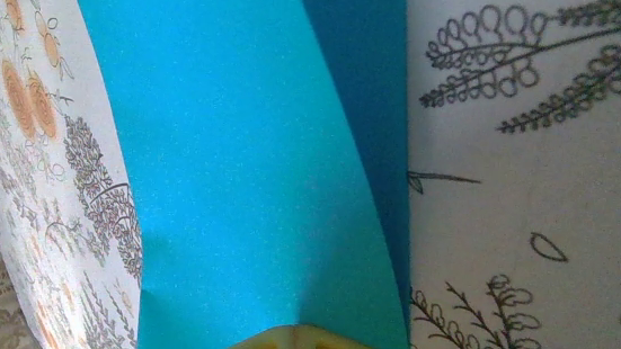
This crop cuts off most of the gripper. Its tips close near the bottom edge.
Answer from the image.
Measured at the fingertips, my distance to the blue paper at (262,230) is 2.7 cm.
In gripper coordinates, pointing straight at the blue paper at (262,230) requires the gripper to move up.
